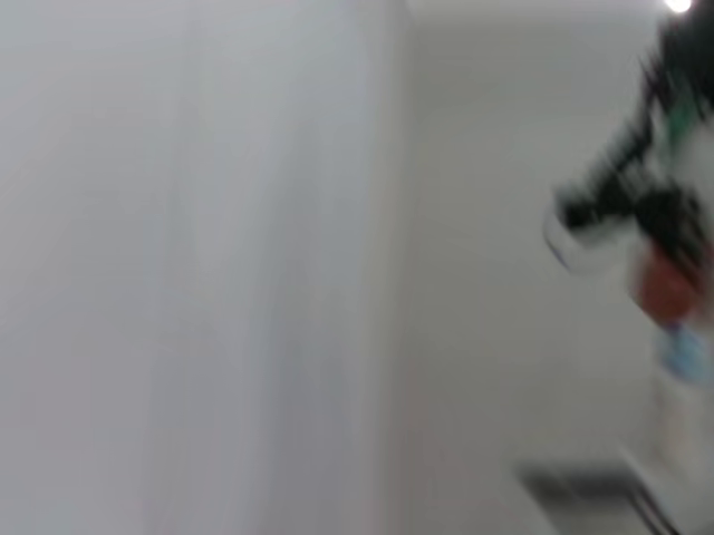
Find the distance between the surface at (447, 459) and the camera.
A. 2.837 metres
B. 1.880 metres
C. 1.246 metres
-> B. 1.880 metres
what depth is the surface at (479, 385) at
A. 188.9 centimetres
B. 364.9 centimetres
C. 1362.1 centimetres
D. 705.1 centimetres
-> A. 188.9 centimetres
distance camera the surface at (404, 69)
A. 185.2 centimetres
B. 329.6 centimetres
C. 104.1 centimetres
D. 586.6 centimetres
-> A. 185.2 centimetres
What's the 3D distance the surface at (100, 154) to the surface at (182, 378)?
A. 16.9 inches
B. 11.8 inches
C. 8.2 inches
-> B. 11.8 inches
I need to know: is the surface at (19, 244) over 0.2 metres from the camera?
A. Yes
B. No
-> A. Yes
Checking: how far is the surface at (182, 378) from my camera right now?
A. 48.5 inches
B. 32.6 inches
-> B. 32.6 inches
